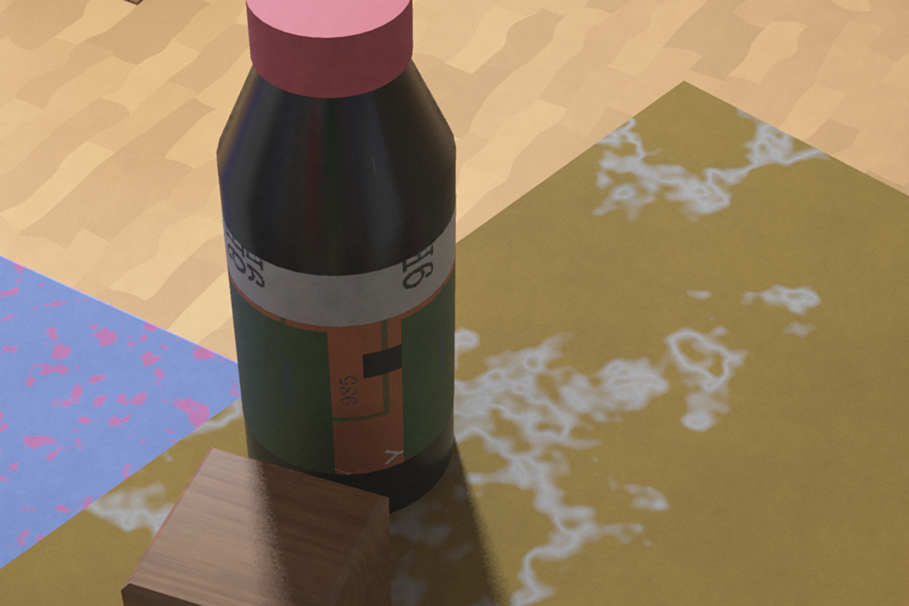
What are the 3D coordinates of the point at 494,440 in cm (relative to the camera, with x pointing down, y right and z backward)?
(3.1, 0.9, -41.0)

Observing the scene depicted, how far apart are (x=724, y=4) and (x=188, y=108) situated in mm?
649

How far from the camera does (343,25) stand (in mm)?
319

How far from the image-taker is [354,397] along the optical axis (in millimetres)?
367

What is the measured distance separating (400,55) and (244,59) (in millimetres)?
1789

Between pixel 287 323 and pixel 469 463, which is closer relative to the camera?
pixel 287 323

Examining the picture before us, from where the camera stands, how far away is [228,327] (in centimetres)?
176.8

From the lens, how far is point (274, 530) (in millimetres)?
342

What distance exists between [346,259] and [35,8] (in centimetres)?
191.0

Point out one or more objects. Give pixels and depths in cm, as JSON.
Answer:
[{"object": "bottle", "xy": [341, 248], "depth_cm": 33.9}]

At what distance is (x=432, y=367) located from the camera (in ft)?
1.226

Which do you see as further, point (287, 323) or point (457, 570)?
point (457, 570)

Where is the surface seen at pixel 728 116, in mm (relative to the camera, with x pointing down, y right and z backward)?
(-51, 74, -497)

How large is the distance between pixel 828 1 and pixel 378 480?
1.895 metres

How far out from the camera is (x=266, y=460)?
39.0 centimetres

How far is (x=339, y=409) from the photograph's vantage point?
369mm

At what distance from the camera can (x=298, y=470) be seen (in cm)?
38.5
